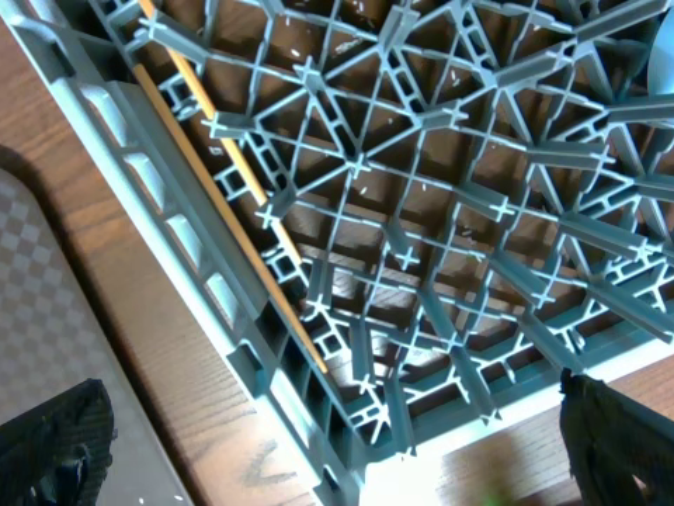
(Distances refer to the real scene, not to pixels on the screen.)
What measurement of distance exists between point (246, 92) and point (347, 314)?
0.170 m

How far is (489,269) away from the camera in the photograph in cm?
32.0

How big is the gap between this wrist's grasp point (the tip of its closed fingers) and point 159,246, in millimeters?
164

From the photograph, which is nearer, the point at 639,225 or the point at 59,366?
the point at 639,225

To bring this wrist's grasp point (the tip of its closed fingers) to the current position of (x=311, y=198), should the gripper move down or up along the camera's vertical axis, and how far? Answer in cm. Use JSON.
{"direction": "up", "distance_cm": 7.2}

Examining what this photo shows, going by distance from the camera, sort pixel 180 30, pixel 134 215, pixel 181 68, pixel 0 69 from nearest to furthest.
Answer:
pixel 134 215
pixel 180 30
pixel 181 68
pixel 0 69

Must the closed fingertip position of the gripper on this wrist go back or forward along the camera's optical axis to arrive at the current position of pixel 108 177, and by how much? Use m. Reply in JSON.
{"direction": "forward", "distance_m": 0.125}

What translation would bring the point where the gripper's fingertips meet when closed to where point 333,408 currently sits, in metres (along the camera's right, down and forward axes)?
(-0.001, 0.083, 0.251)

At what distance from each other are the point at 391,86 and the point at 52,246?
0.267 meters

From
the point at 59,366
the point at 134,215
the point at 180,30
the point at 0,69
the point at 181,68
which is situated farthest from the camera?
the point at 59,366

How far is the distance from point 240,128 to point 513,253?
205 millimetres

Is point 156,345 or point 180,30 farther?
point 156,345

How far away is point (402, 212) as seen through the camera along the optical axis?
0.318 metres

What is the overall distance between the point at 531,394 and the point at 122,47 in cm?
36.1

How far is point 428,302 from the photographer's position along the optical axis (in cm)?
31.9

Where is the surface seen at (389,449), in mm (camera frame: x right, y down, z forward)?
(40, 148, 345)

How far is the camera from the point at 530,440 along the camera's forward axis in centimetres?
37.1

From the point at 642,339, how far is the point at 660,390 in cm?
7.3

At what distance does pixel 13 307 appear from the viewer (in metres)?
0.344

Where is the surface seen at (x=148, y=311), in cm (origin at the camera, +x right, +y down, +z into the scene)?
(-14.5, 4.5, 34.7)

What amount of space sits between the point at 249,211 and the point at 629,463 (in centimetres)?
27.5

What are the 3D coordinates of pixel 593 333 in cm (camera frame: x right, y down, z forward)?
(19.0, 6.0, 34.1)

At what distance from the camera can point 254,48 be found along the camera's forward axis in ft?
0.959

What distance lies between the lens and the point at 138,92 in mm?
277

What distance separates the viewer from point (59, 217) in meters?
0.330

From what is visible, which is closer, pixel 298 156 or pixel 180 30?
pixel 180 30

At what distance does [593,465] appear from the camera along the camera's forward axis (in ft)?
0.264
